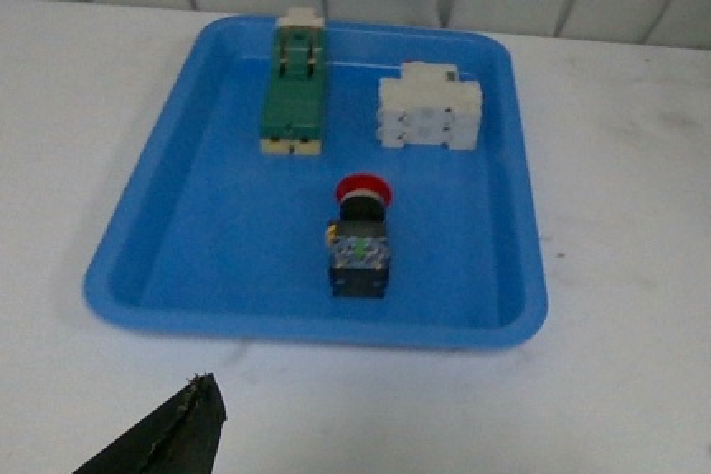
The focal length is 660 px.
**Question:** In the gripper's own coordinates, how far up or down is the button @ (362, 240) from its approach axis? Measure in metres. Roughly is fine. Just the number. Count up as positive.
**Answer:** -0.13

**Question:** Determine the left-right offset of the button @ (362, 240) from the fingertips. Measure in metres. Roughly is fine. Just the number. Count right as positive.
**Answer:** -0.04

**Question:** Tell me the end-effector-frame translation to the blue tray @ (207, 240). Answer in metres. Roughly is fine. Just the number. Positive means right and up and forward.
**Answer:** [-0.15, -0.14, 0.30]

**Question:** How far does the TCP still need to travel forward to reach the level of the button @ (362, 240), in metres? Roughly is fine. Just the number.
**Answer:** 0.27

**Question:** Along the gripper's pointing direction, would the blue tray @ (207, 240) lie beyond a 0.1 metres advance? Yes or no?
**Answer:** yes

